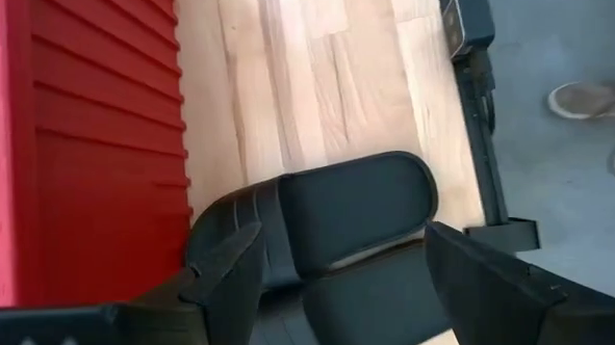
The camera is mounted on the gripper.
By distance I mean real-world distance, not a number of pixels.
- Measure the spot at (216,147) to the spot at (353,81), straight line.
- 17.0 cm
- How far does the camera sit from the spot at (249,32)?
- 39.1 cm
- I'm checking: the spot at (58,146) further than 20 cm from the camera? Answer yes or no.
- yes
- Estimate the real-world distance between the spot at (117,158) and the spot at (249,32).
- 20.5 cm
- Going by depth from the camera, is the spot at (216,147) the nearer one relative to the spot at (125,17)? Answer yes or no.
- no
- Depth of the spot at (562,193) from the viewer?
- 106.4 cm
